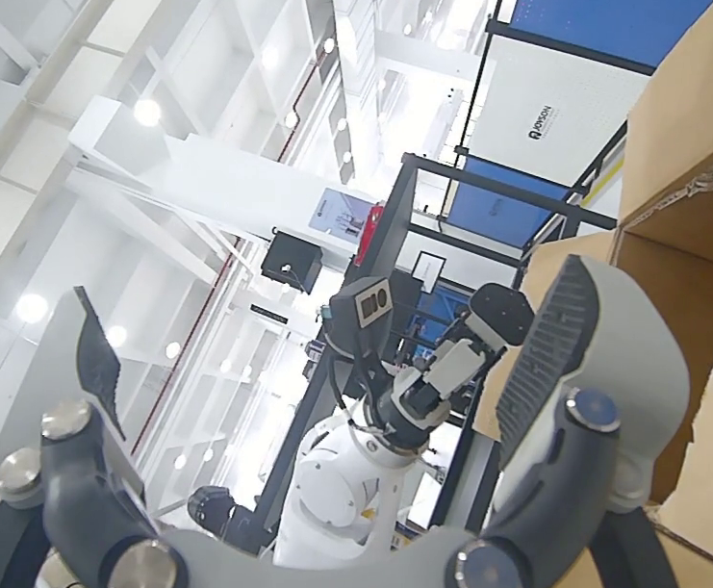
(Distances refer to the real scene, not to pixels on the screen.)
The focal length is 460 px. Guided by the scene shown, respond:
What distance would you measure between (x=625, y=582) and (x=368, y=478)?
1.244 ft

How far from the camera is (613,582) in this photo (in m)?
0.082

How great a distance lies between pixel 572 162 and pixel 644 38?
4.222 feet

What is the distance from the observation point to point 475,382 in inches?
15.72

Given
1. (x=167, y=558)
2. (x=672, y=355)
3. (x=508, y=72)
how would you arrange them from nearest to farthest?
(x=167, y=558)
(x=672, y=355)
(x=508, y=72)

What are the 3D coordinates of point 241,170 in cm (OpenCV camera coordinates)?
(-110.6, -108.5, 421.9)

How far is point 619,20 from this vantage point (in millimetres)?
2472

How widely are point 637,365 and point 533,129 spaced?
3.907m

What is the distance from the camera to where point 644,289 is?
425 millimetres

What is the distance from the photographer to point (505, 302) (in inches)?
15.96

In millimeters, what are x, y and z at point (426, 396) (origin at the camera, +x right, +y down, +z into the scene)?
(52, 84, 377)

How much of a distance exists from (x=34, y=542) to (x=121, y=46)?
401.8 cm

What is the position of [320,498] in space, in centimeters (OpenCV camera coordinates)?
(-3.5, 19.3, 45.1)

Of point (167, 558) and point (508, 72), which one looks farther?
point (508, 72)

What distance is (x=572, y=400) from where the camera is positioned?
0.077 m

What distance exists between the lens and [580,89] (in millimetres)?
2983

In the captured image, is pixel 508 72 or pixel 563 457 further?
pixel 508 72

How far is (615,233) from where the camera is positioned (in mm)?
444

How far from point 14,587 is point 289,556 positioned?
0.433 m

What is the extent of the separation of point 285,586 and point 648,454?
6.2 centimetres

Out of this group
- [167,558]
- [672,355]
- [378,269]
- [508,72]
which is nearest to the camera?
[167,558]

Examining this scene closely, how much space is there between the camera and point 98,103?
315.9cm
